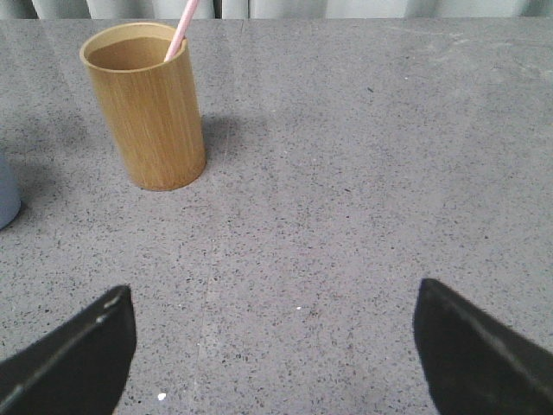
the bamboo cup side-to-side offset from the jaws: 4 in to the left
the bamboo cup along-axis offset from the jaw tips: 9 in
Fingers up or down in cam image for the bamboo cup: up
